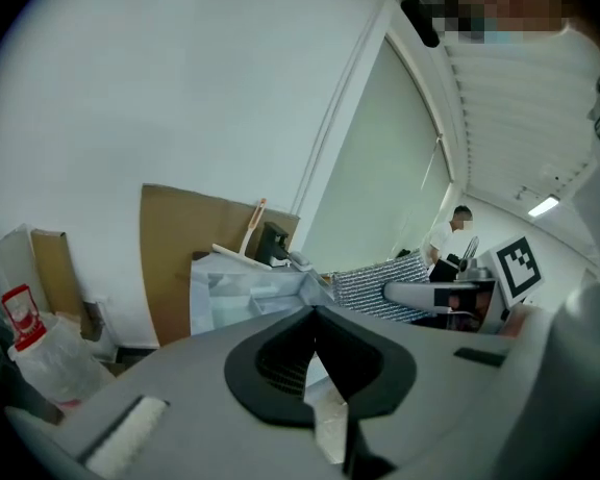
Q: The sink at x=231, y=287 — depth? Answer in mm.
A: around 536mm
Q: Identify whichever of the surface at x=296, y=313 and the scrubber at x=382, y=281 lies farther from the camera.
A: the scrubber at x=382, y=281
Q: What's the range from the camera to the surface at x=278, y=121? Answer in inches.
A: around 20.1in
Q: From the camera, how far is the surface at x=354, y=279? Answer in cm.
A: around 19.7cm
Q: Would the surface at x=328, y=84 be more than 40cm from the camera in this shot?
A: yes
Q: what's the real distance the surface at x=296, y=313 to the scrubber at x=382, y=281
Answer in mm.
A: around 135mm
